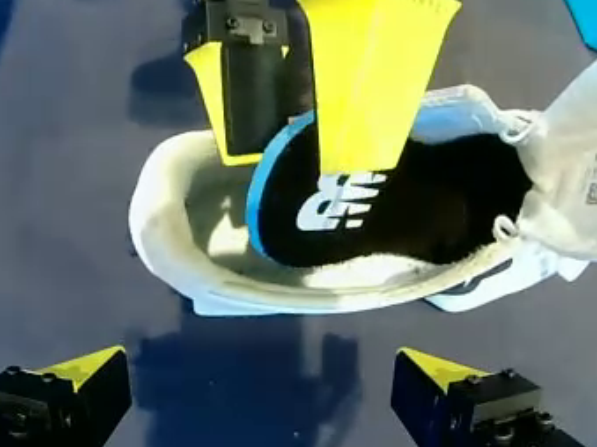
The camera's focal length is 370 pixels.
**Question:** Pixel (115, 264) is how far from the camera in meters?
**Answer:** 0.202 metres

**Question:** Does the camera see pixel (187, 358) from a shorter distance than pixel (217, 109)?
**Answer:** no

**Question:** need distance pixel (157, 289) to pixel (543, 131)
[meters]
**Answer:** 0.211 metres

**Question:** How much further from the camera does pixel (157, 289) appear to be than pixel (518, 120) in meters?
**Answer:** 0.078 metres

**Question:** What's the range from the camera to pixel (543, 131) in meters?
**Answer:** 0.121 metres

**Question:** Give me the depth of pixel (435, 97). [meters]
**Answer:** 0.119 metres

